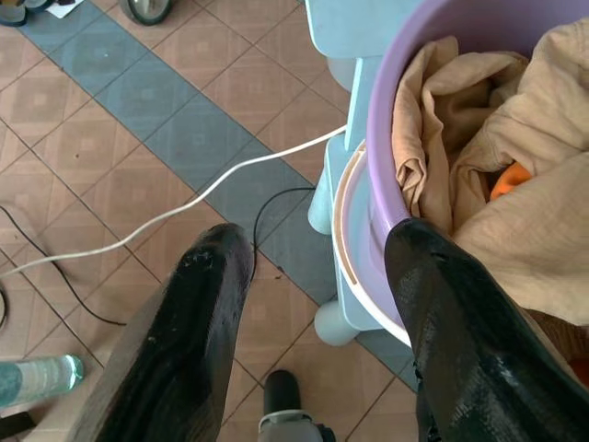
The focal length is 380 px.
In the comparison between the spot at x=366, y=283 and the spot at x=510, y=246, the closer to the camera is the spot at x=510, y=246.
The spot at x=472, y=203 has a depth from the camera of 8.9 in.
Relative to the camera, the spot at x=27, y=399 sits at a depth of 24.6 in.
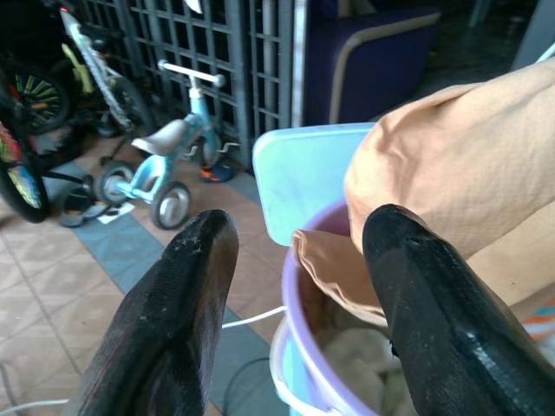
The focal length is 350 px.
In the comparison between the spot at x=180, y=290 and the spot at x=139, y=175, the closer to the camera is the spot at x=180, y=290.
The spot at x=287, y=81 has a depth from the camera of 49.0 in.
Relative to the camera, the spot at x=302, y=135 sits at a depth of 18.8 in.
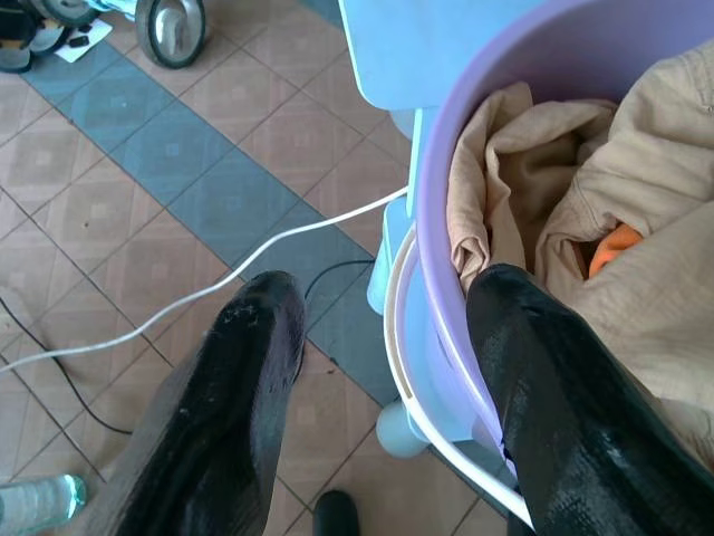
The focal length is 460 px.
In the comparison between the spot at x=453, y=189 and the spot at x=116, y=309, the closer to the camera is the spot at x=453, y=189.
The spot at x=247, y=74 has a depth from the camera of 39.9 in.
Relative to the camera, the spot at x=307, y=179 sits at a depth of 36.8 in.
